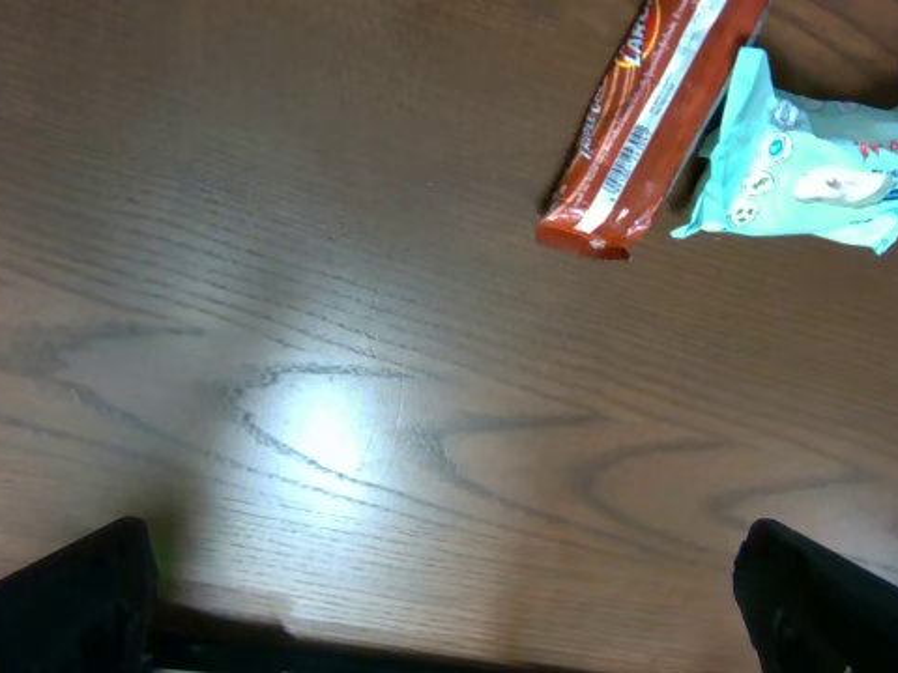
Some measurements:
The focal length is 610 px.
How far sideways must you move the gripper to be aligned with the teal packet? Tell me briefly.
=> From here, 16.4cm right.
If the end effector travels 9.1cm straight along where it's pointed, does it stop short of the teal packet? Return a boolean.
=> true
